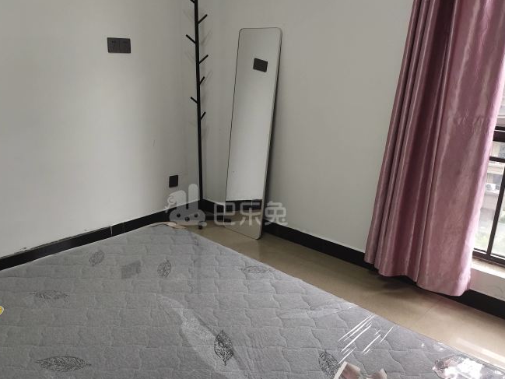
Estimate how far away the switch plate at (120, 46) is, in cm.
276.3
